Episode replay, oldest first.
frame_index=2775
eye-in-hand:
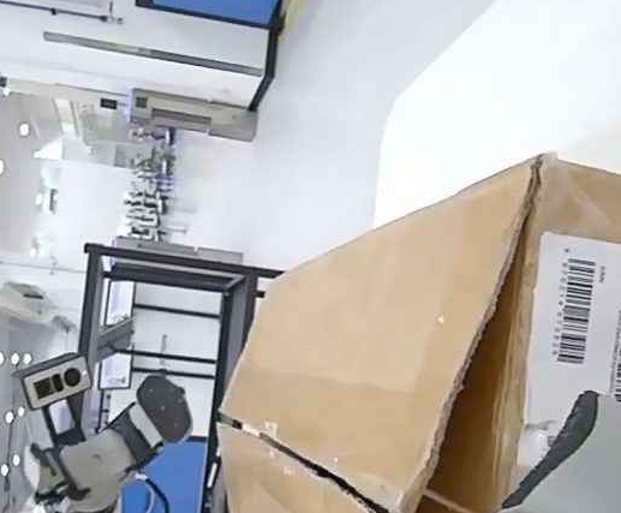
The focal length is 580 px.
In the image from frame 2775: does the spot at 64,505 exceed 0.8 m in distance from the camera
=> No.
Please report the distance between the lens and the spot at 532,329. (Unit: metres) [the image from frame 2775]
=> 0.17 m from the camera.
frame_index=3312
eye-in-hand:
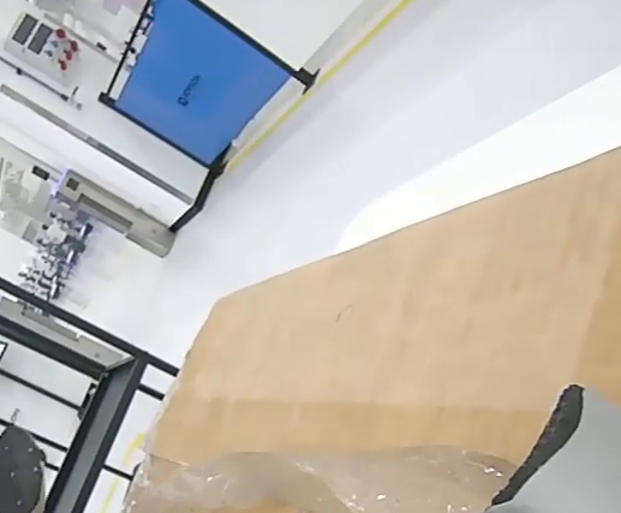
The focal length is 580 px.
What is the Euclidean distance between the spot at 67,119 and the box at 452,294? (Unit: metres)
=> Around 4.82 m, point to point.
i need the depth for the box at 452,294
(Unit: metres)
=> Approximately 0.20 m.
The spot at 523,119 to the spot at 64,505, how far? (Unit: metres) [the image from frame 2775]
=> Roughly 0.47 m.
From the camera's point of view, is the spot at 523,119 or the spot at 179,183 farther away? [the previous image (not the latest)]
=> That would be the spot at 179,183.
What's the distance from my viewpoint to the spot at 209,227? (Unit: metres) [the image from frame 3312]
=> About 4.35 m from the camera.
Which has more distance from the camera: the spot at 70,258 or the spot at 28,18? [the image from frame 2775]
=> I think the spot at 70,258.
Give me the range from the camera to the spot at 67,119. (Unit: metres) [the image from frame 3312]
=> It's about 4.50 m away.
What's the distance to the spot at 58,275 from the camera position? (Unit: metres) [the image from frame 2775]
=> Around 5.62 m.
